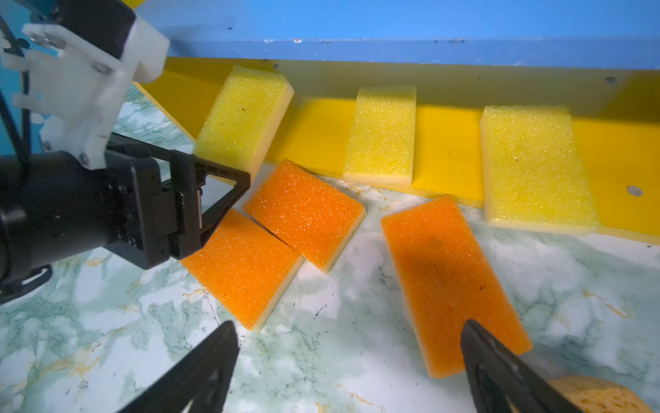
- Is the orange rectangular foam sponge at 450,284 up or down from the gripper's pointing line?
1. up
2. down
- 2
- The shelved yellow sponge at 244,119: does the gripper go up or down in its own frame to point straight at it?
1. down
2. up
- 2
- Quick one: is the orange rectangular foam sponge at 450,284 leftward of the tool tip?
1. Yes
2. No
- 2
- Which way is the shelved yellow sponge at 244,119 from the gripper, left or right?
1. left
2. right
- 1
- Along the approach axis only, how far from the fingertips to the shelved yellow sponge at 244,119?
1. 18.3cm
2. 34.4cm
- 1
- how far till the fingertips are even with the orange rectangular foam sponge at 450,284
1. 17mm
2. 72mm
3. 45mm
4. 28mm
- 2
